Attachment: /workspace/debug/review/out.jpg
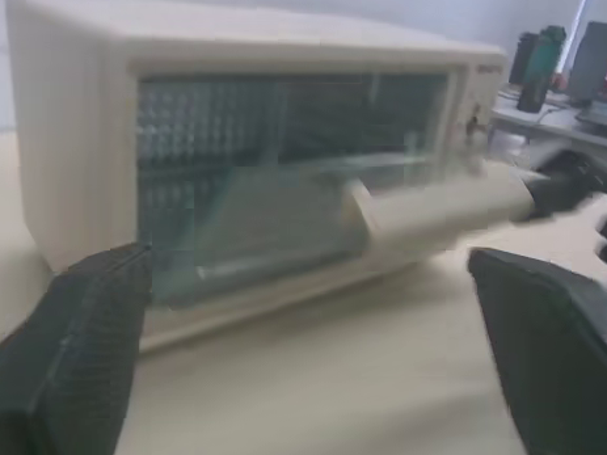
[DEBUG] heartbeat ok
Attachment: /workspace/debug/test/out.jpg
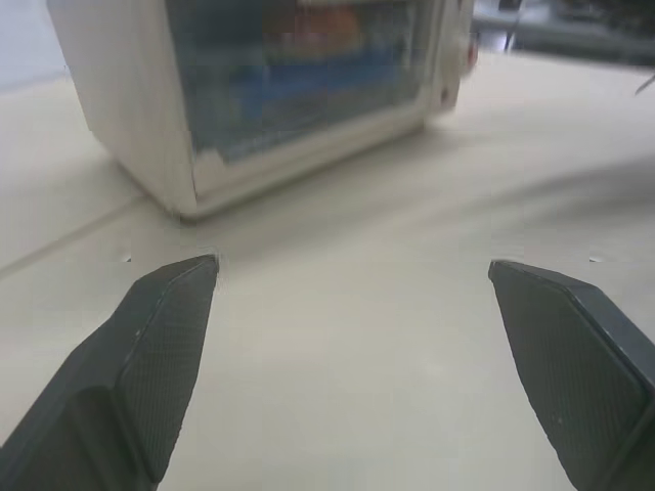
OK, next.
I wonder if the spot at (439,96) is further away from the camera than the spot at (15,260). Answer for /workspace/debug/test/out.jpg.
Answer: yes
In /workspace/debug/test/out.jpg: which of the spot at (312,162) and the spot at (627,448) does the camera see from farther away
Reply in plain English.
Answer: The spot at (312,162) is more distant.
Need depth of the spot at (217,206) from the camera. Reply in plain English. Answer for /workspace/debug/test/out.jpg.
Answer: Depth: 0.279 m.
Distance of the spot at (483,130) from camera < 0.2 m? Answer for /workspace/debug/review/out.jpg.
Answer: no
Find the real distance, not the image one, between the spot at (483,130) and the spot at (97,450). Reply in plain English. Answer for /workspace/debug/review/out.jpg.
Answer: ~0.370 m
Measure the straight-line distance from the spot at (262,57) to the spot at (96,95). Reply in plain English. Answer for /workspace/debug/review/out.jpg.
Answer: Around 0.077 m, point to point.
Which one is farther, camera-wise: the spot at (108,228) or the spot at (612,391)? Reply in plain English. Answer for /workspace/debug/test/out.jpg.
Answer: The spot at (108,228), by depth.
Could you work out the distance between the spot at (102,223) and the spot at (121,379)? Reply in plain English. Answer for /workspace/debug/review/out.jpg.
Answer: Somewhere around 0.157 m.
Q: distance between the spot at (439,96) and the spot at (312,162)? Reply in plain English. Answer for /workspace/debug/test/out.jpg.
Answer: Estimated: 0.156 m.
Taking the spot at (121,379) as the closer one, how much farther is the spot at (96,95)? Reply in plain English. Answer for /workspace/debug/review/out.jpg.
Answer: Close to 0.127 m.
